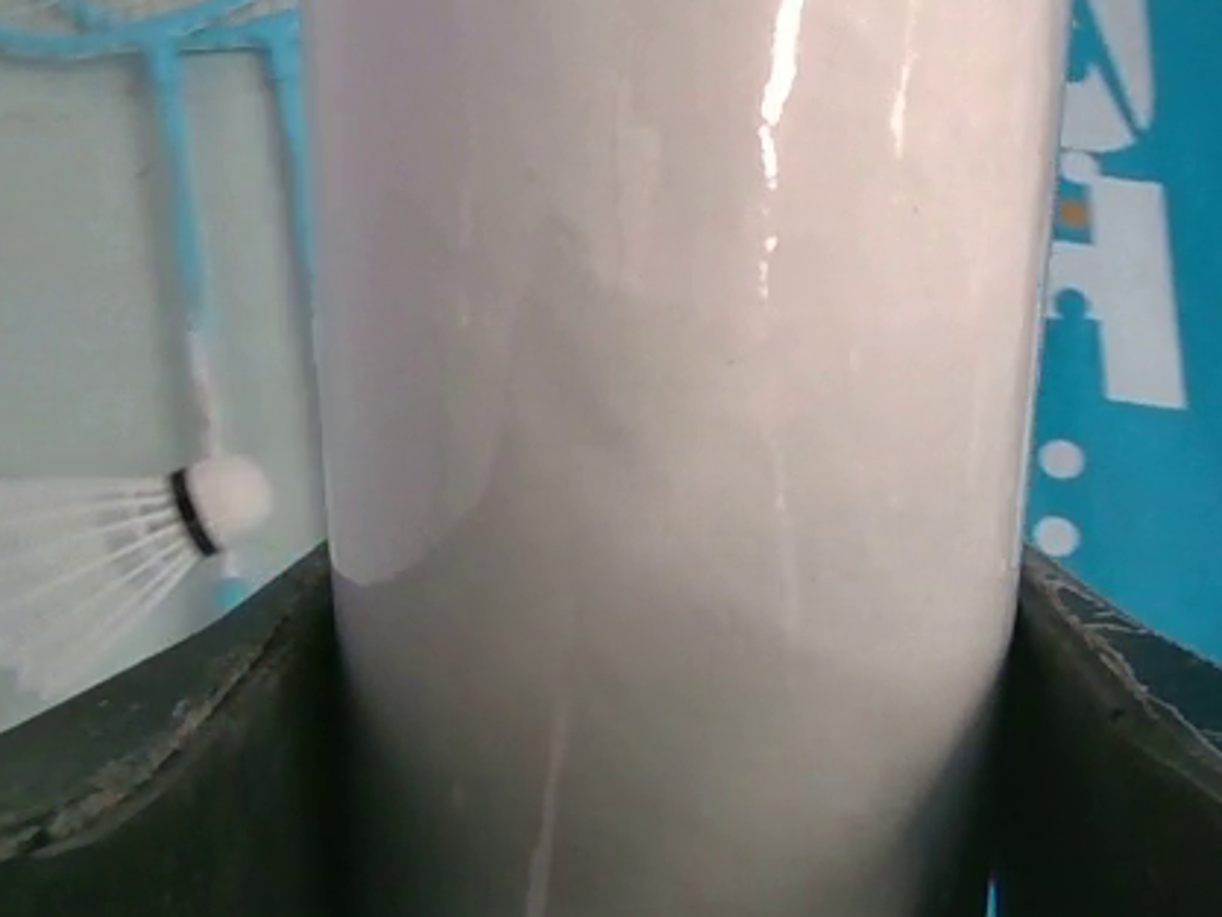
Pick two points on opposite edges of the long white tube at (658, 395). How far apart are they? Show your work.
Physical size ≈ 5.5 cm
Edge pixels: (323, 395), (1030, 395)
Size in the image = 1030 − 323 = 707 px
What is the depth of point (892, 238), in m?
0.09
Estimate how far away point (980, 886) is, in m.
0.11
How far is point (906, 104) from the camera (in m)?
0.08
